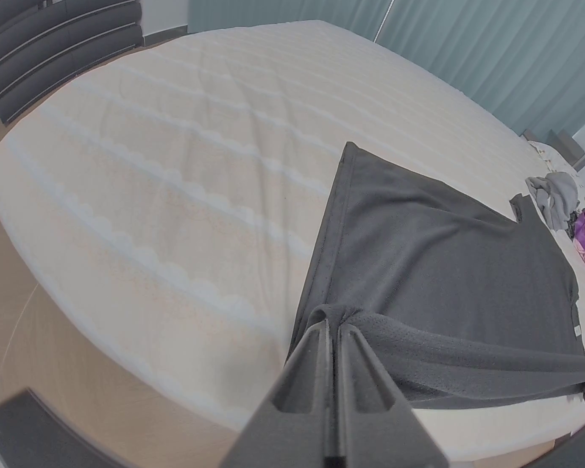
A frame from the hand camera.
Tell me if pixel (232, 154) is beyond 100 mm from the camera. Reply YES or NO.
YES

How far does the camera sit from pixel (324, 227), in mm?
219 mm

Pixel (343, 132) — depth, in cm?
30.9 cm

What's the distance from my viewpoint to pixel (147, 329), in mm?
149 mm

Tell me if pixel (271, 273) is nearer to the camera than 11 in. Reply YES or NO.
YES

